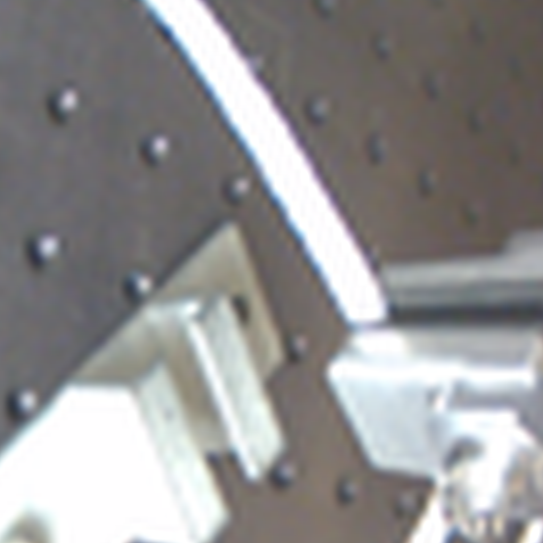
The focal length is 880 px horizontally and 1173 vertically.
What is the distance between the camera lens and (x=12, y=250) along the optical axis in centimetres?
17.3

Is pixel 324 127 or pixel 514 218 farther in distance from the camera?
pixel 514 218

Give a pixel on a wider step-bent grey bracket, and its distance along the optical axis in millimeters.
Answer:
(102, 473), 177 millimeters

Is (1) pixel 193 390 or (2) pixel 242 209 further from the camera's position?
(2) pixel 242 209

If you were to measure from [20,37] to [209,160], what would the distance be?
52 mm

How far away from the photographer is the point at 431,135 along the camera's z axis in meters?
0.268

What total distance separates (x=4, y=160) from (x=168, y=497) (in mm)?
61

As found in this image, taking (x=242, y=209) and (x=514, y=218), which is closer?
(x=242, y=209)

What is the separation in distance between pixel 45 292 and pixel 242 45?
73 millimetres

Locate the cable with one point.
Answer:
(234, 86)

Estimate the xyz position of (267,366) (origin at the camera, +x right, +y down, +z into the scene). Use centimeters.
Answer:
(-0.1, 1.7, 21.2)

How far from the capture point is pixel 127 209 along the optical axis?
19.2 centimetres

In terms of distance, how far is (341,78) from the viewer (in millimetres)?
242

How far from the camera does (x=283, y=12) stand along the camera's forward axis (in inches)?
9.00

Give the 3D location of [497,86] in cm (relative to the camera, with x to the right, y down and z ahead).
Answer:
(7.9, -4.9, 29.7)

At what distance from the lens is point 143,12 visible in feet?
0.651

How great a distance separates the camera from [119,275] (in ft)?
0.622

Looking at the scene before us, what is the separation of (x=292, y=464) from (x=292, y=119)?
0.220 ft

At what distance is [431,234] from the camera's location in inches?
10.44
